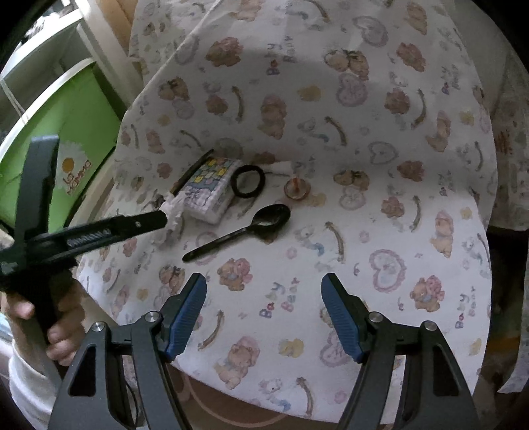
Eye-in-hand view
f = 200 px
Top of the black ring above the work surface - 0.023 m
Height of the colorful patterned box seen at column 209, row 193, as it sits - 0.029 m
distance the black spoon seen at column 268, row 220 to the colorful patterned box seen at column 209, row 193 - 0.065 m
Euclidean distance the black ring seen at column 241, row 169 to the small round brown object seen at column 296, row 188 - 0.061 m
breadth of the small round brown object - 0.026 m
